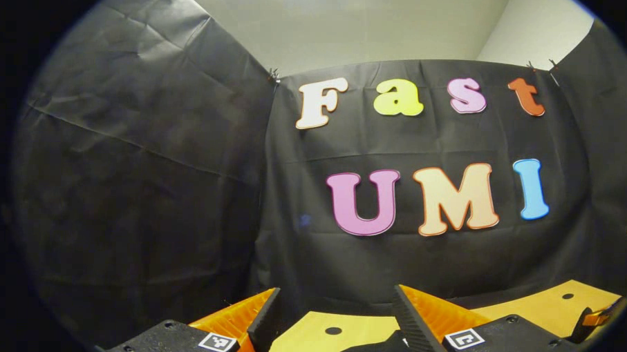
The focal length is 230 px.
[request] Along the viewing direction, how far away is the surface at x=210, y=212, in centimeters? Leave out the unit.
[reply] 67.6
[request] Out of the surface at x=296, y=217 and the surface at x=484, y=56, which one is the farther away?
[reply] surface at x=484, y=56
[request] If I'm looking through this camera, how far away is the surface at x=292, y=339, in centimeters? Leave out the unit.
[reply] 45.7
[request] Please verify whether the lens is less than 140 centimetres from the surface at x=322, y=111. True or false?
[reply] True
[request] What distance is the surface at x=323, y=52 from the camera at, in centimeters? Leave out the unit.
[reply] 212.4
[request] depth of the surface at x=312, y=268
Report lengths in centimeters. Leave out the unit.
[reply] 89.1
